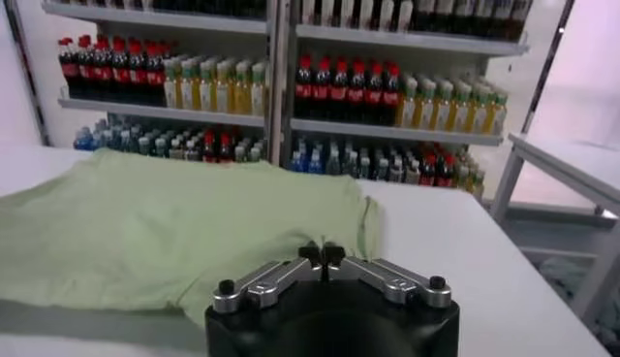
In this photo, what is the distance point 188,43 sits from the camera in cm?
152.4

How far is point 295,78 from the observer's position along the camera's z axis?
4.224 feet

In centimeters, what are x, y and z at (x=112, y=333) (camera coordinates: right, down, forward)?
(-19.1, 14.3, 30.2)

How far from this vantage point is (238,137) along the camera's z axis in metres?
1.515

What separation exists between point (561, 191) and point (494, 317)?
215.5 cm

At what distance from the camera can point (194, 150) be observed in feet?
4.633

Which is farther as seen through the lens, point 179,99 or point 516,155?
point 179,99

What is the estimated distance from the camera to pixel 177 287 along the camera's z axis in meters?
0.357

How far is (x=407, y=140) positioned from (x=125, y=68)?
127.3 cm

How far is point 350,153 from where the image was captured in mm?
1386

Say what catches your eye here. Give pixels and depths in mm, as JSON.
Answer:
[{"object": "shirt", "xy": [166, 227], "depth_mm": 466}]

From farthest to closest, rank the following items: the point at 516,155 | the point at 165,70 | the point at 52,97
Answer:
1. the point at 52,97
2. the point at 165,70
3. the point at 516,155

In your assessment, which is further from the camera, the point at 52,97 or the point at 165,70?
the point at 52,97

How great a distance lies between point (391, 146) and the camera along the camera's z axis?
5.139 feet

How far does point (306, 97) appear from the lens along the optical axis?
1.308 m

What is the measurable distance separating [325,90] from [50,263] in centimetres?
109.1

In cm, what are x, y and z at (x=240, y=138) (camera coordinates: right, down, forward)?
(-34.7, -21.1, 153.1)

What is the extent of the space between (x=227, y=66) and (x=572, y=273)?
1518 millimetres
